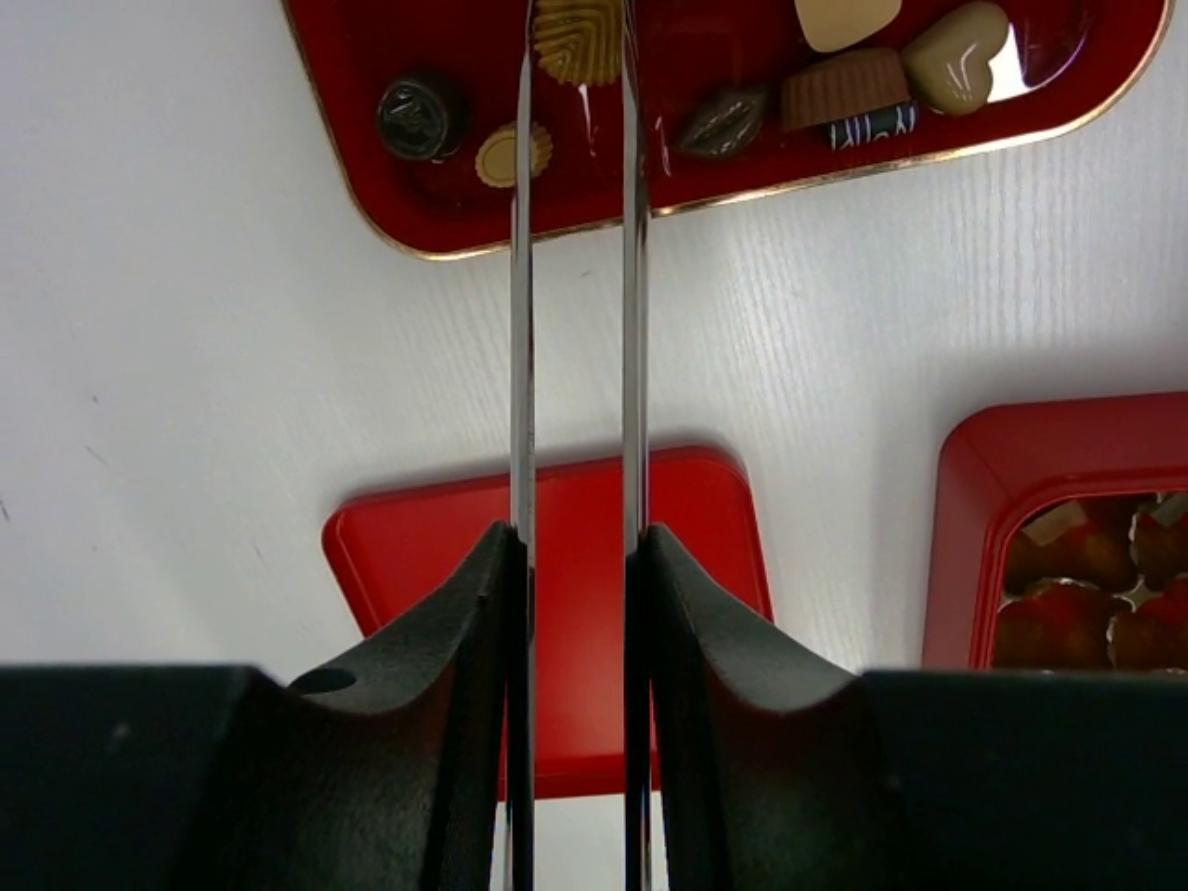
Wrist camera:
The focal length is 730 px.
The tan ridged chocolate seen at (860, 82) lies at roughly 8 inches from the camera.
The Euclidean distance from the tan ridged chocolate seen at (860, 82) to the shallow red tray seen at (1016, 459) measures 5 inches.
